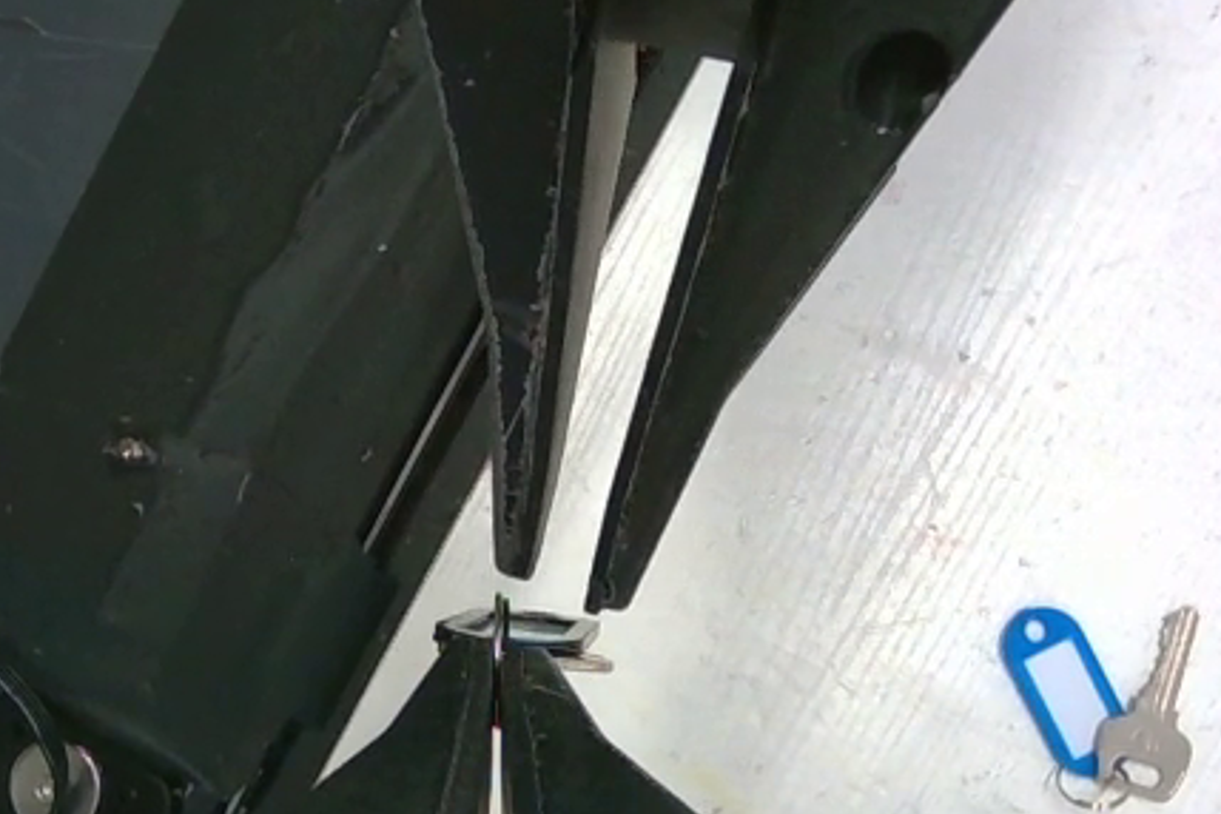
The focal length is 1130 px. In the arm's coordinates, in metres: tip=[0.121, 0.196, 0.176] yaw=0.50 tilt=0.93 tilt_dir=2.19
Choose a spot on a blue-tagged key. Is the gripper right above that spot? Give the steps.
Blue-tagged key: at (1051, 661)
Spot straight below the gripper: (595, 634)
Error right in the picture ≈ 0.125 m
Error up in the picture ≈ -0.007 m
Picture right, in the arm's axes = (cos(yaw), sin(yaw)) = (cos(0.50), sin(0.50)) = (0.878, 0.479)
Picture up, in the arm's axes = (-sin(yaw), cos(yaw)) = (-0.479, 0.878)
Move = error right * picture right + error up * picture up = 0.125 * (0.878, 0.479) + (-0.007) * (-0.479, 0.878) = (0.113, 0.054) m
Goal = tip + move = (0.121, 0.196) + (0.113, 0.054) = (0.234, 0.250) m
Distance to move = sqrt(0.113^2 + 0.054^2) = 0.125 m
Lined up (within 0.02 m)? 0.125 >= 0.02, so no
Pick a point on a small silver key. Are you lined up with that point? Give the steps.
Small silver key: at (1139, 747)
Spot straight below the gripper: (595, 634)
Error right in the picture ≈ 0.147 m
Error up in the picture ≈ -0.029 m
Picture right, in the arm's axes = (cos(yaw), sin(yaw)) = (cos(0.50), sin(0.50)) = (0.878, 0.479)
Picture up, in the arm's axes = (-sin(yaw), cos(yaw)) = (-0.479, 0.878)
Move = error right * picture right + error up * picture up = 0.147 * (0.878, 0.479) + (-0.029) * (-0.479, 0.878) = (0.143, 0.045) m
Goal = tip + move = (0.121, 0.196) + (0.143, 0.045) = (0.264, 0.241) m
Distance to move = sqrt(0.143^2 + 0.045^2) = 0.150 m
Lined up (within 0.02 m)? 0.150 >= 0.02, so no
